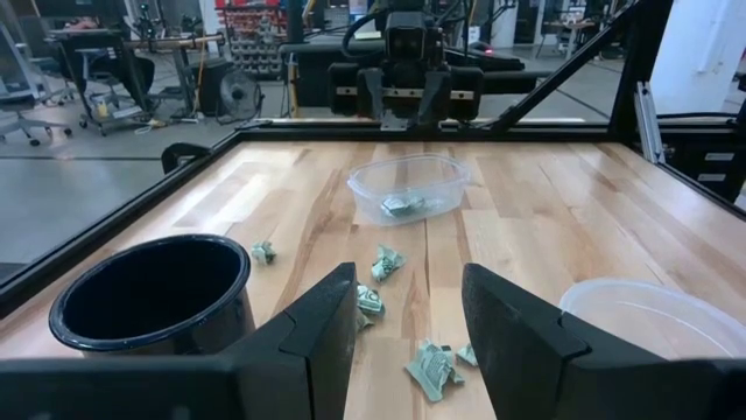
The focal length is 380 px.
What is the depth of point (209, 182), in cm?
60.6
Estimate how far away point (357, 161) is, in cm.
67.2
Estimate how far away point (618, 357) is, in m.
0.057
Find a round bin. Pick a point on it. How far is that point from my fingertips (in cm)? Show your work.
Where the fingertips would meet: at (411, 279), depth: about 11.0 cm
Round bin: at (156, 302), depth: about 27.0 cm
Ahead = object depth - fingertip depth = 27.0 - 11.0 = 16.0 cm
Right of the fingertips: about -16.8 cm
Down from the fingertips: about 4.5 cm
Straight-line distance = sqrt(ahead^2 + right^2 + down^2) = sqrt(16.0^2 + (-16.8)^2 + 4.5^2) = 23.6 cm
